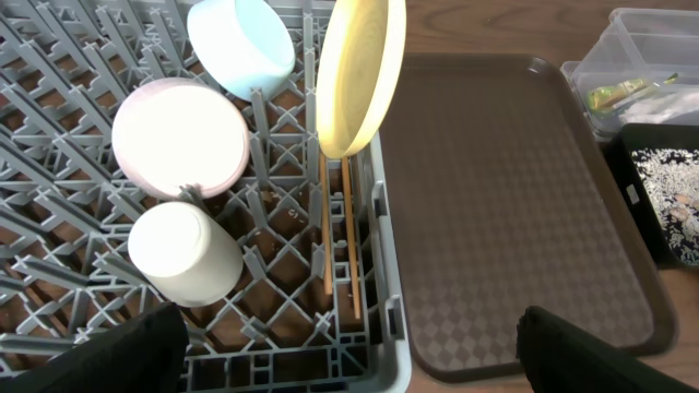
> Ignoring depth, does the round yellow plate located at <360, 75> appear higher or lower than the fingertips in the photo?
The round yellow plate located at <360, 75> is higher in the photo.
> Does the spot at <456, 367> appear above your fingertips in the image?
No.
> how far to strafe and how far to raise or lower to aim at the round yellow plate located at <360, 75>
Correction is 0.8 cm to the right and 2.5 cm up.
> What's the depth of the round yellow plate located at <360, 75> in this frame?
Close to 35.2 cm.
